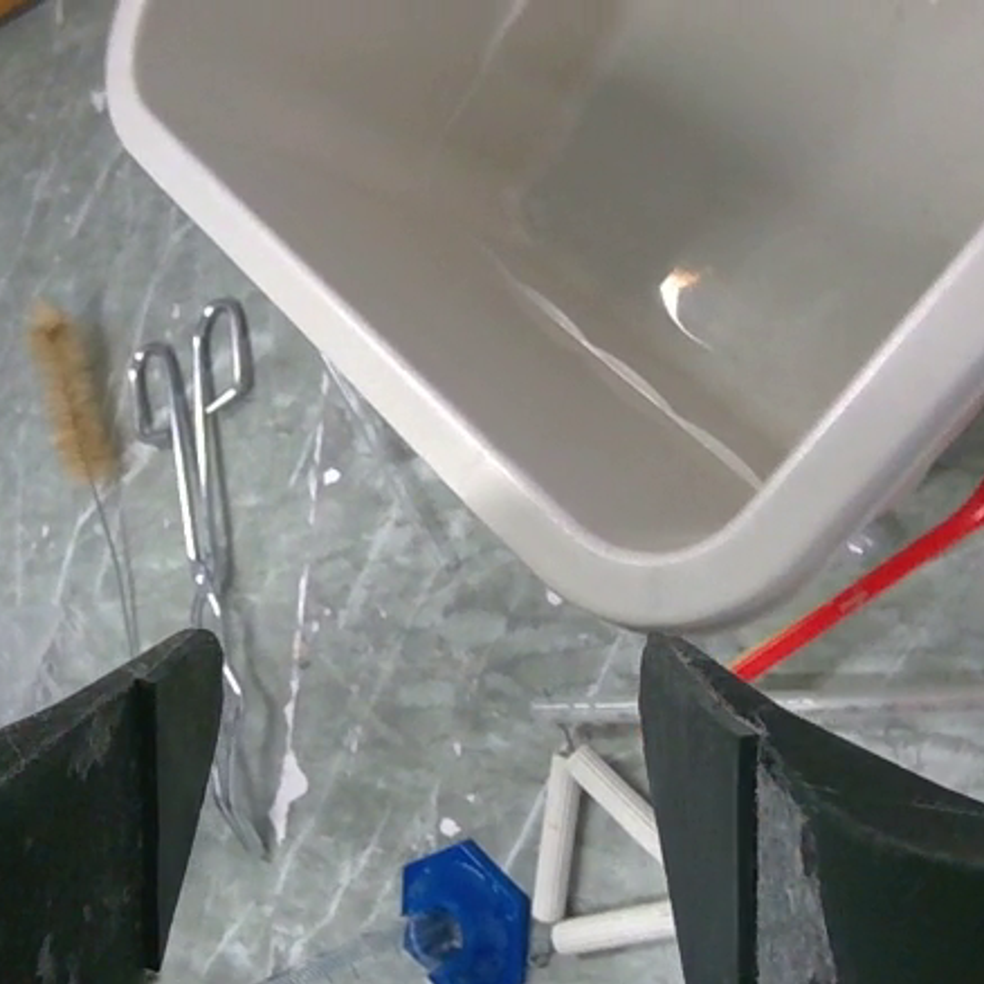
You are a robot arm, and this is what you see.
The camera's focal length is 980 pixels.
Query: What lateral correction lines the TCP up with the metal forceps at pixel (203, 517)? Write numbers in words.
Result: left: eleven centimetres
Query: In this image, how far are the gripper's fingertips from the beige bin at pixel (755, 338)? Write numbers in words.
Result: eighteen centimetres
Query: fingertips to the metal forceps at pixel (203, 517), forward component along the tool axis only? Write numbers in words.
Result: twenty centimetres
